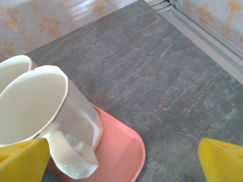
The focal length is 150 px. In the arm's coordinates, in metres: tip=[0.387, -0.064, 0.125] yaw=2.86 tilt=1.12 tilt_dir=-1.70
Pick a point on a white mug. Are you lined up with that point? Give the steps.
White mug: at (45, 110)
Where the gripper would land if it went straight down: (149, 170)
Error right in the image: about -0.115 m
Error up in the image: about 0.063 m
Image right, in the arm's axes = (cos(yaw), sin(yaw)) = (cos(2.86), sin(2.86)) = (-0.961, 0.278)
Image up, in the arm's axes = (-sin(yaw), cos(yaw)) = (-0.278, -0.961)
Move = error right * image right + error up * image up = -0.115 * (-0.961, 0.278) + 0.063 * (-0.278, -0.961) = (0.093, -0.093) m
Target = tip + move = (0.387, -0.064) + (0.093, -0.093) = (0.480, -0.157) m
Length of the move = sqrt(0.093^2 + (-0.093)^2) = 0.132 m
Lined up (within 0.02 m)? 0.132 >= 0.02, so no
